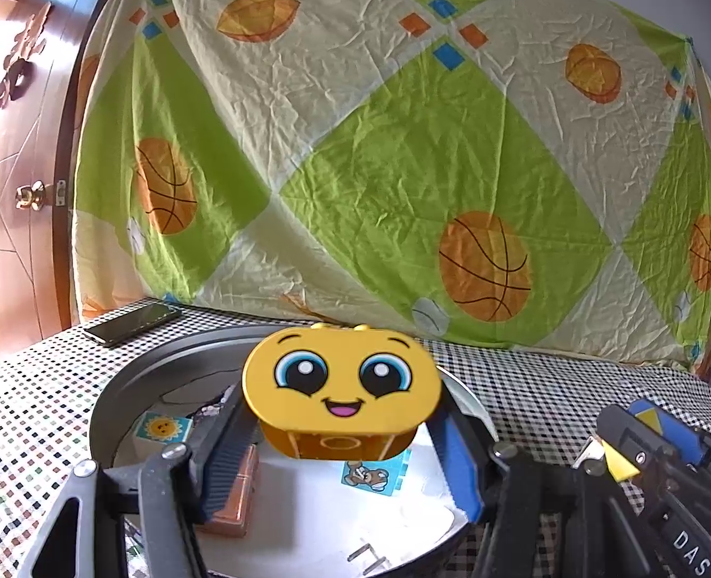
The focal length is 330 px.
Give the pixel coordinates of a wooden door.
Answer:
[18, 178]

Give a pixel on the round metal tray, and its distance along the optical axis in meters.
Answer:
(103, 412), 0.152 meters

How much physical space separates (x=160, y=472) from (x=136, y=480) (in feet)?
0.04

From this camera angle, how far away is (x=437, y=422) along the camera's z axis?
9.7cm

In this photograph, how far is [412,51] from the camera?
1.226 feet

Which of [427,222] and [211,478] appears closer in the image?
[211,478]

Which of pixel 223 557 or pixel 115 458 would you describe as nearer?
pixel 223 557

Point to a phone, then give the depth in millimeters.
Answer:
(134, 323), 396 millimeters

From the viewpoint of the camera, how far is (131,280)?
51.0 cm

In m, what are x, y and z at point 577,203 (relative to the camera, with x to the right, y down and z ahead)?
(0.340, -0.134, 0.403)

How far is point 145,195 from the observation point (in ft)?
1.46

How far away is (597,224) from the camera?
15.95 inches

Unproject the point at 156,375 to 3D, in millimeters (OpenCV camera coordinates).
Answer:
(-167, 71, 231)

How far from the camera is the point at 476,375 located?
398 mm

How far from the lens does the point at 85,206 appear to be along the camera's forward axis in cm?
43.8

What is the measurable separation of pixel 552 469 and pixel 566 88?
1.800 feet

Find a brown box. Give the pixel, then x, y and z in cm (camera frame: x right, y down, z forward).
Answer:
[237,498], at (-6.8, 12.2, 15.3)

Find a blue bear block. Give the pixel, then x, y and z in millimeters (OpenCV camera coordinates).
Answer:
[373,478], at (13, 125, 190)

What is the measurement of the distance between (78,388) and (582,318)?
0.70m

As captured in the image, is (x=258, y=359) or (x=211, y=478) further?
(x=258, y=359)

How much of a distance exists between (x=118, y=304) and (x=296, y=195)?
43.0 centimetres

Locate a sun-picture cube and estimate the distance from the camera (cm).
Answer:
[161, 428], 17.7 cm

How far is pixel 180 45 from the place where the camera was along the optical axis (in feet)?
1.28
